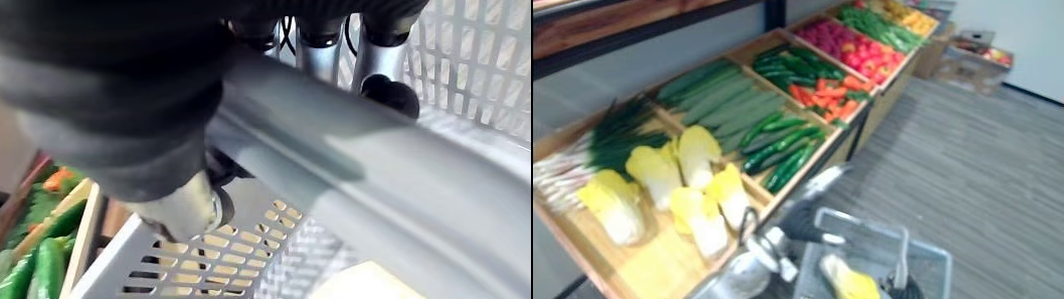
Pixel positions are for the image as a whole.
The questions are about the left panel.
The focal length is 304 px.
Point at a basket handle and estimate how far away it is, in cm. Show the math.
Location: (369, 165)
Opposite edges: (382, 265), (450, 142)
Size in the image = sqrt((450 - 382)^2 + (265 - 142)^2) = 141 px
Physical size ≈ 3.3 cm
Depth = focal length * physical size / size in the image = 304 * 3.3 / 141 = 7.1 cm
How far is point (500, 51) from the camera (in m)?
0.210
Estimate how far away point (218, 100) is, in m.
0.072
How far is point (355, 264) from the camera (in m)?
0.275
